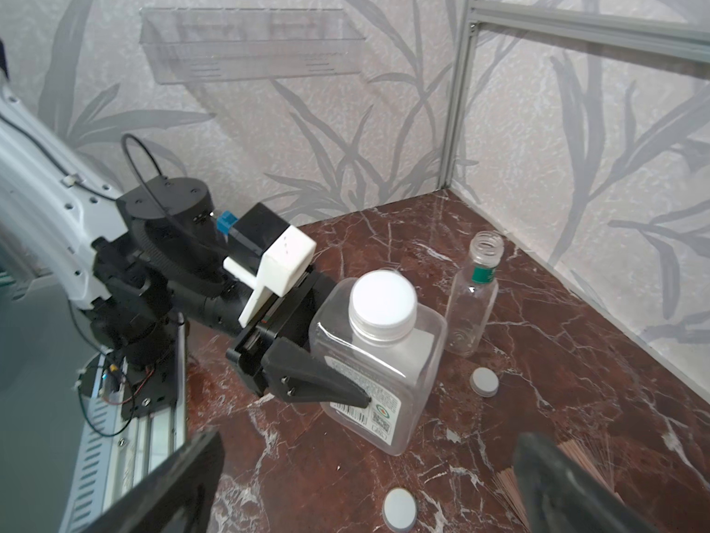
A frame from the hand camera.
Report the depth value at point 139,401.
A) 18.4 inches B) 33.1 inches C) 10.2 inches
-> A
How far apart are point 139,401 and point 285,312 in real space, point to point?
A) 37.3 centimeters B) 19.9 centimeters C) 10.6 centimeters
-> A
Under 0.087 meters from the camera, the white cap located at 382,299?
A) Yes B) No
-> B
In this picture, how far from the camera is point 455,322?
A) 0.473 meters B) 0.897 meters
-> A
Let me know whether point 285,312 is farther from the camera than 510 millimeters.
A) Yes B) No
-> B
